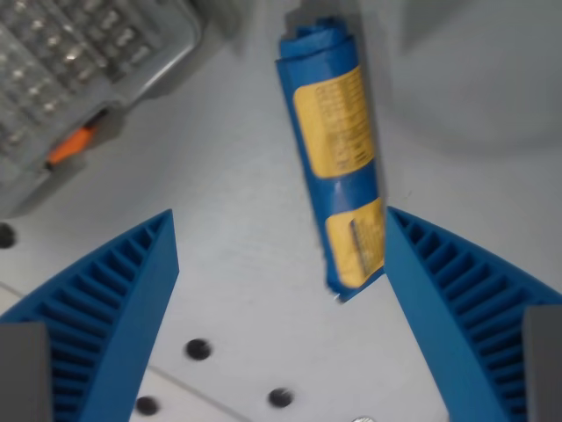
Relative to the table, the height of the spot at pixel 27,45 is 0.7 inches.
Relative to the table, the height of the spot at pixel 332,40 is 1.0 inches.
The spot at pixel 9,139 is 0.7 inches above the table.
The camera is 11.2 inches above the table.
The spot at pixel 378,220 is 0.9 inches above the table.
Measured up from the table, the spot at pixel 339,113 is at 1.1 inches.
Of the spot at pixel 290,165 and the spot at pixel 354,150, the spot at pixel 354,150 is higher.
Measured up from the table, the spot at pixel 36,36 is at 0.7 inches.
